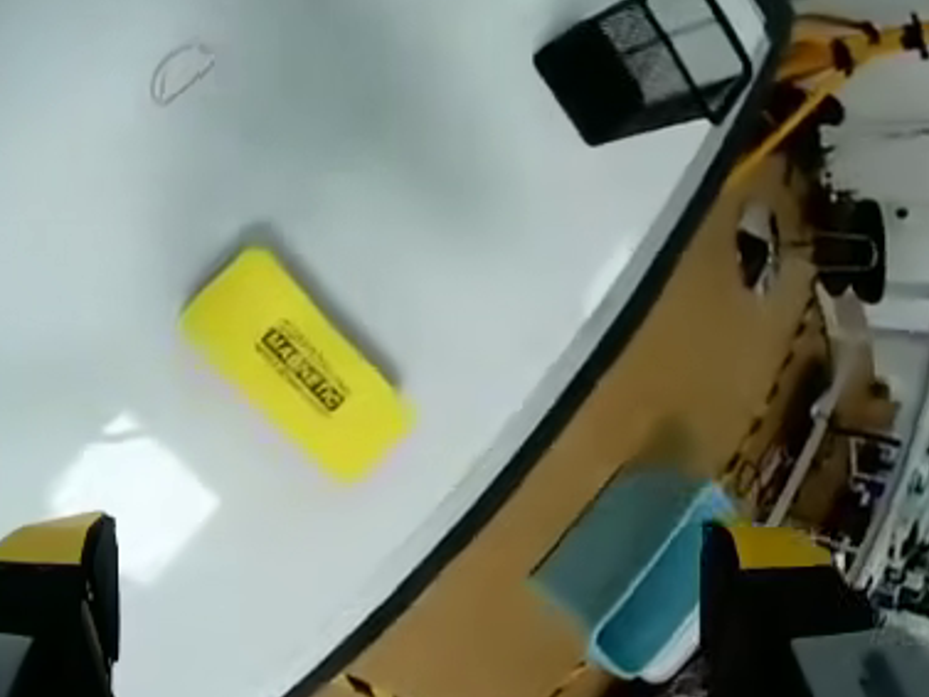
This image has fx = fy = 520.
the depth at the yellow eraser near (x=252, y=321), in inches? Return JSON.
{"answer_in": 8}
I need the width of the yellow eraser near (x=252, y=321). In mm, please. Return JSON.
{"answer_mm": 48}
